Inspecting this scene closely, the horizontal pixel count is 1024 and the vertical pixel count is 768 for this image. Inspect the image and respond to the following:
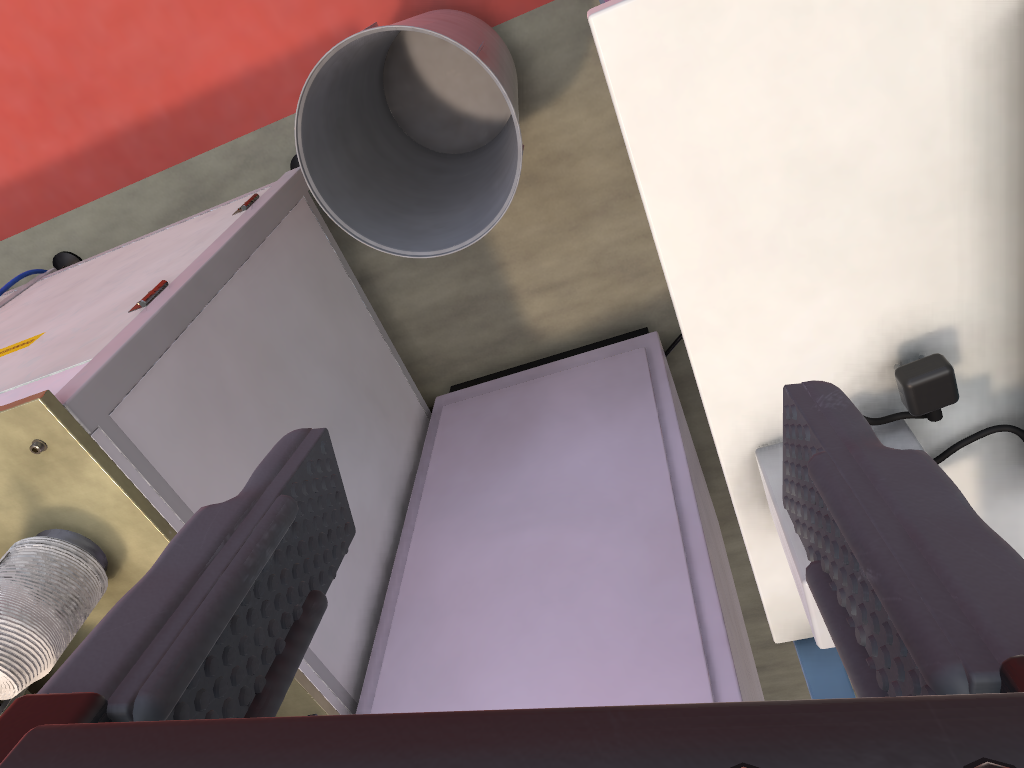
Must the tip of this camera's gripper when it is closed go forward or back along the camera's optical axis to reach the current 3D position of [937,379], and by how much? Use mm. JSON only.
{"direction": "forward", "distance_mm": 360}

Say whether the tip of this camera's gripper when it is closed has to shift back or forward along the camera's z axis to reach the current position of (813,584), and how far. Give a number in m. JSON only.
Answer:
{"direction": "back", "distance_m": 0.031}

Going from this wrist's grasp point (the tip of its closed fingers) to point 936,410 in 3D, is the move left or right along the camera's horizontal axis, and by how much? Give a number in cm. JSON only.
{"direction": "right", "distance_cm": 31.5}

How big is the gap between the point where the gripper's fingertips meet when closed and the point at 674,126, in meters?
0.379

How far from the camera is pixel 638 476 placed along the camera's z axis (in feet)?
3.660

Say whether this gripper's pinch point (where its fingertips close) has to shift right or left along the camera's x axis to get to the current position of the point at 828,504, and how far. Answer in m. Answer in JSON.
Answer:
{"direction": "right", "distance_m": 0.039}

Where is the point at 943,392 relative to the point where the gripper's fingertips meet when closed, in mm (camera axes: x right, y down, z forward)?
(310, -11, 368)

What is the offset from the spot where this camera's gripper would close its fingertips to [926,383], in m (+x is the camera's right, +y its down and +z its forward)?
(0.294, -0.018, 0.363)

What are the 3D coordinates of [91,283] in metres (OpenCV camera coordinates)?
(-0.690, -0.165, 1.155)

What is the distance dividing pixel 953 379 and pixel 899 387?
0.116ft

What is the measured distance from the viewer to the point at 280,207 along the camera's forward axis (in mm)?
1180

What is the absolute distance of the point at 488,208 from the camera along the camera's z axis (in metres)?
1.036

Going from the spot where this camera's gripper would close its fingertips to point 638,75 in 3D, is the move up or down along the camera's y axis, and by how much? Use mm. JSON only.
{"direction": "up", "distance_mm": 215}

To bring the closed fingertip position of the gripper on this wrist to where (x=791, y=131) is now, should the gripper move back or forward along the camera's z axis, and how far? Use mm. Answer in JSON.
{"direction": "forward", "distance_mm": 312}

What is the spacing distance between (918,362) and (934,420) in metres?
0.054

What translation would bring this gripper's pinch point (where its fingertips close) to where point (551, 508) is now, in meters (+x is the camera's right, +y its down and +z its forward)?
(0.055, 0.183, 0.980)

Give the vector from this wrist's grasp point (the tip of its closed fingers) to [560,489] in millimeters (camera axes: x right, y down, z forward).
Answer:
(71, 157, 1009)

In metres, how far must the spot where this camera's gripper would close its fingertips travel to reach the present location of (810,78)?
0.404

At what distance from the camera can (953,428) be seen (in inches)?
23.20

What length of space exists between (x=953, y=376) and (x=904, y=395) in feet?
0.112
